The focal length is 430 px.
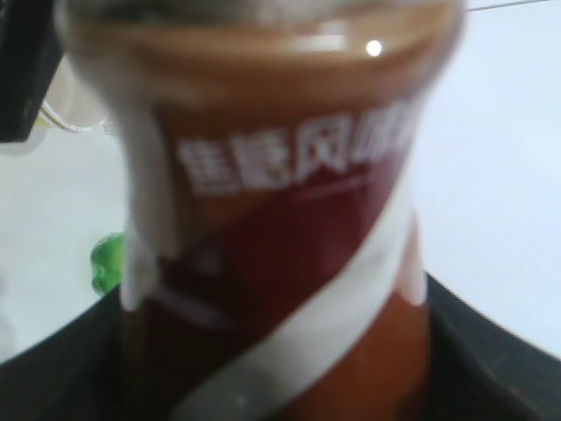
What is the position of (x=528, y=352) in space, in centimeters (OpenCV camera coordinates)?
(4.1, 2.6, 7.2)

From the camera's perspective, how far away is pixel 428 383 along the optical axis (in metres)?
0.083

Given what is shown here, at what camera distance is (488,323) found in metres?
0.083

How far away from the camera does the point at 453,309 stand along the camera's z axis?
0.287 ft

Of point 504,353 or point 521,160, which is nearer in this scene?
point 504,353

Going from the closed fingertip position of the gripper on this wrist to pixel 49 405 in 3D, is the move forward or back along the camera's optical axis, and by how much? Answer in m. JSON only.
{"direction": "back", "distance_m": 0.063}

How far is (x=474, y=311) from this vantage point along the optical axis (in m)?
0.085

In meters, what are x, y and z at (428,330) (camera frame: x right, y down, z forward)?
(0.028, 0.026, 0.084)

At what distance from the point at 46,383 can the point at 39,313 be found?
30.3 centimetres

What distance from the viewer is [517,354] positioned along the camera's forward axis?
0.071 meters

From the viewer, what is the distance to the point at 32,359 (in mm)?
72

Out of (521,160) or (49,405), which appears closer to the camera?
(49,405)

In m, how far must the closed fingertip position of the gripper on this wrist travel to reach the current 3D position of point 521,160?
0.310

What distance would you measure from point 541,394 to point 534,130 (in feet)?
1.154

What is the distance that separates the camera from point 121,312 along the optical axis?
8.7 centimetres

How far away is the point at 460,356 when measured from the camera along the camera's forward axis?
0.072 meters

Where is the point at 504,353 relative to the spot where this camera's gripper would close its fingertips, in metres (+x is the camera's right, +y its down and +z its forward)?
(0.038, 0.001, -0.049)

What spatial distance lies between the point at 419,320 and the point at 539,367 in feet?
0.075

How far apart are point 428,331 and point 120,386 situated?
0.059 metres

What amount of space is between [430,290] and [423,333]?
0.54 inches

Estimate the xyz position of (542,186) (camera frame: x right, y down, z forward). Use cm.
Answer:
(21.0, -0.7, 35.1)

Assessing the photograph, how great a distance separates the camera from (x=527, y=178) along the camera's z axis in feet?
1.160
